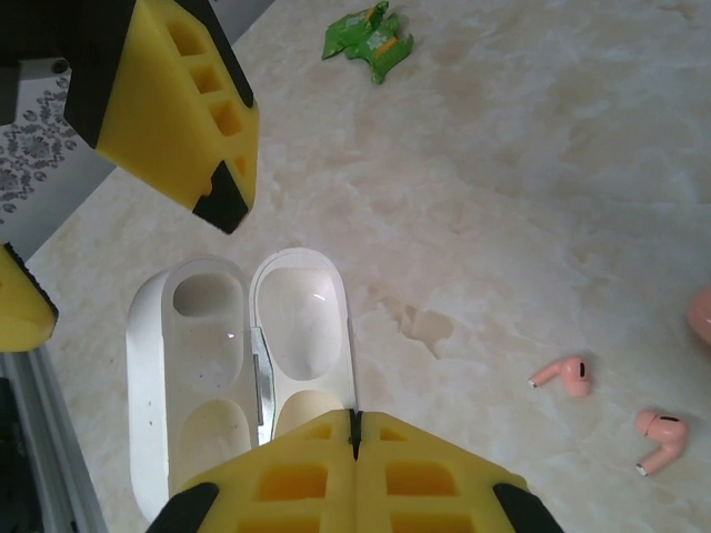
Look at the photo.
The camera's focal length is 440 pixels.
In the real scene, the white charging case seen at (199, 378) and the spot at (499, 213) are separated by 27 cm, point to point.
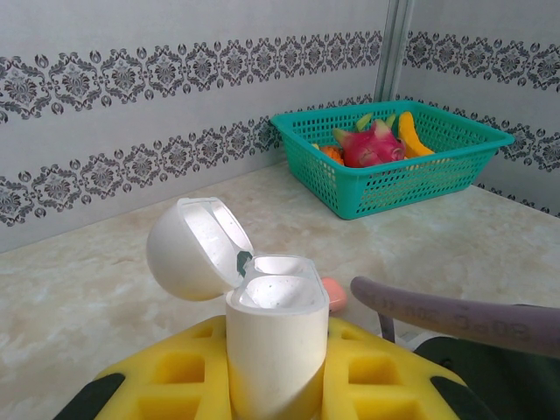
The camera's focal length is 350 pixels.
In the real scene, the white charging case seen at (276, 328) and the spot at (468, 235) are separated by 53 cm, point to point.
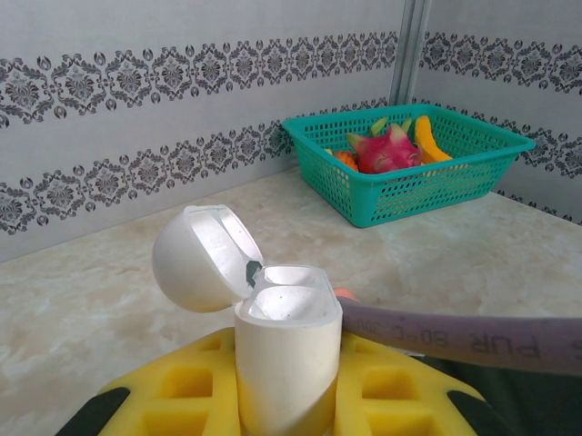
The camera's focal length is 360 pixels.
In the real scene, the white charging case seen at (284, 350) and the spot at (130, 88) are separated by 50 cm, point to point.
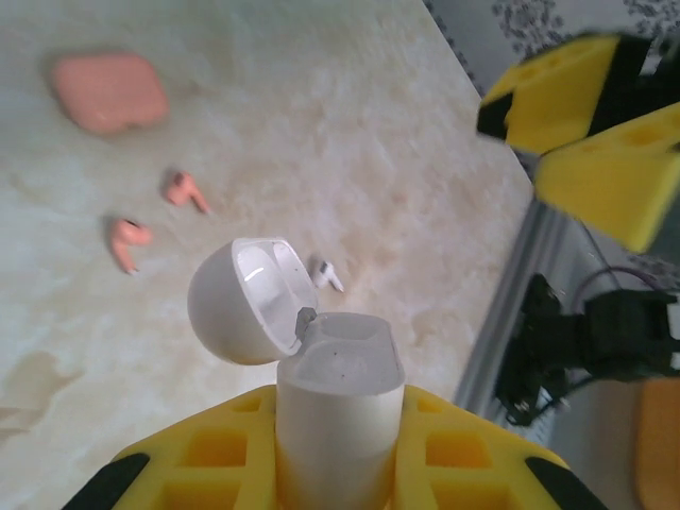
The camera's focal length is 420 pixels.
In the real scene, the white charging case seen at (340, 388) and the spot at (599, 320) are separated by 46 cm, point to point.
